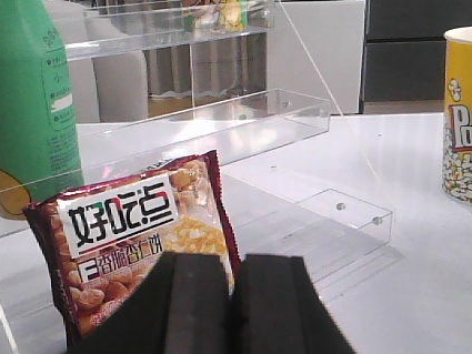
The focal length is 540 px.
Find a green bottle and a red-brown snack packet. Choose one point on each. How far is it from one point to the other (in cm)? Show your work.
Green bottle: at (11, 49), depth ≈ 33.3 cm
Red-brown snack packet: at (102, 233), depth ≈ 34.9 cm
Difference across the image ≈ 12.5 cm
Depth difference = 34.9 - 33.3 = 1.6 cm
Straight-line distance = sqrt(difference across the image^2 + depth difference^2) = sqrt(12.5^2 + 1.6^2) = 12.6 cm
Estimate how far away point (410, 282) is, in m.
0.461
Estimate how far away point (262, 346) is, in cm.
8.1
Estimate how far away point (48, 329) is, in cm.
42.1
